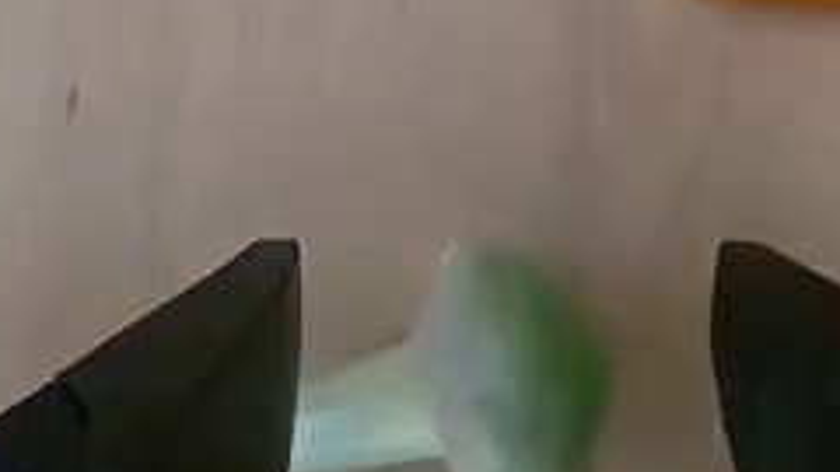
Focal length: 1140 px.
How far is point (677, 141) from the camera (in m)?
0.140
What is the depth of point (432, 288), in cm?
13.4
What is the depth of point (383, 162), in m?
0.135
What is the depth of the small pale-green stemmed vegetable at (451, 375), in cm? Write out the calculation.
True size ≈ 2.6 cm
Edges: (366, 357), (602, 409)
Apparent size = sqrt((602 - 366)^2 + (409 - 357)^2) = 242 px
Depth = focal length * true size / apparent size = 1140 * 2.6 / 242 = 12.2 cm
